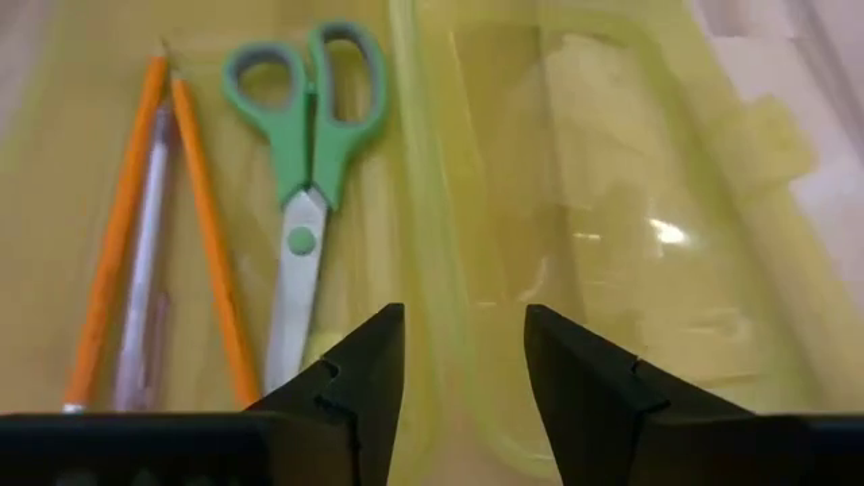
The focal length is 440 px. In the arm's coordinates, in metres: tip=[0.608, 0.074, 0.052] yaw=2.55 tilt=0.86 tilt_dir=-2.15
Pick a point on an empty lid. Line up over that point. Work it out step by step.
Empty lid: pixel (609, 215)
Spot straight below the gripper: (462, 363)
Error right in the image: about 0.061 m
Error up in the image: about 0.058 m
Image right, in the arm's axes = (cos(yaw), sin(yaw)) = (cos(2.55), sin(2.55)) = (-0.830, 0.558)
Image up, in the arm's axes = (-sin(yaw), cos(yaw)) = (-0.558, -0.830)
Move = error right * image right + error up * image up = 0.061 * (-0.830, 0.558) + 0.058 * (-0.558, -0.830) = (-0.083, -0.014) m
Goal = tip + move = (0.608, 0.074) + (-0.083, -0.014) = (0.525, 0.060) m
Distance to move = sqrt((-0.083)^2 + (-0.014)^2) = 0.084 m
Lined up already (within 0.02 m)? 0.084 >= 0.02, so no
